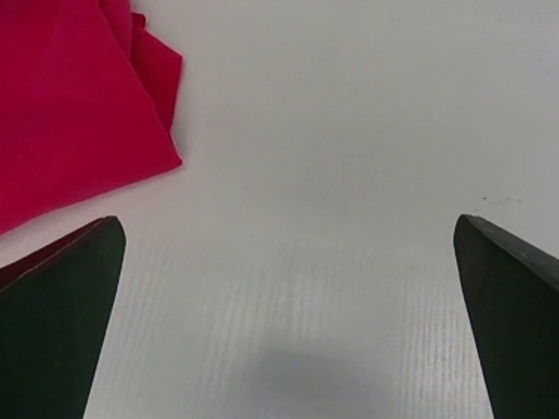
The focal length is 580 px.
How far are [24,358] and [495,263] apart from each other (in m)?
0.092

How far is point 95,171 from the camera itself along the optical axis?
0.317 m

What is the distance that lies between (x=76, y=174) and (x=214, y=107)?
0.086 metres

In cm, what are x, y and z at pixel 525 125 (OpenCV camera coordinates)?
(13.8, -4.7, 31.8)

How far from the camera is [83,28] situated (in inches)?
12.73

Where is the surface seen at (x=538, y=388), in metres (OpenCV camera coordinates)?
(0.046, 0.032, 0.104)

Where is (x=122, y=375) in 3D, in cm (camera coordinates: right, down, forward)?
(-8.1, 8.6, 31.0)

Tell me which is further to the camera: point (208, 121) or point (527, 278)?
point (208, 121)

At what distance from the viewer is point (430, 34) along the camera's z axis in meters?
0.336

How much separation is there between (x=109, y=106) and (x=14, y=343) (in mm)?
239

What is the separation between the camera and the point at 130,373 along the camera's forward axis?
30.9cm

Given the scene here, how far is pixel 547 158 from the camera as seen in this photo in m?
0.313

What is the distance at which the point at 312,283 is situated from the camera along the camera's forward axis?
311 mm

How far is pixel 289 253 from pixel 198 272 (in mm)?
50

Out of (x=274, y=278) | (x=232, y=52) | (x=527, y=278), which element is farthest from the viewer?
(x=232, y=52)

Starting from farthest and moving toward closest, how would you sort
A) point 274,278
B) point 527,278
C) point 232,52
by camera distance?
point 232,52
point 274,278
point 527,278

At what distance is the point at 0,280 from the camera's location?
0.102 m

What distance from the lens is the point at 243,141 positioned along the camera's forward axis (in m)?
0.332

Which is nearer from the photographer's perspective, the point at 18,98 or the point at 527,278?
the point at 527,278

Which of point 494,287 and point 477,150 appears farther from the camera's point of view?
point 477,150

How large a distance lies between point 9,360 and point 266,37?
0.284 metres

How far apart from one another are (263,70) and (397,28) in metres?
0.084

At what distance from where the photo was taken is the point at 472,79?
12.90 inches
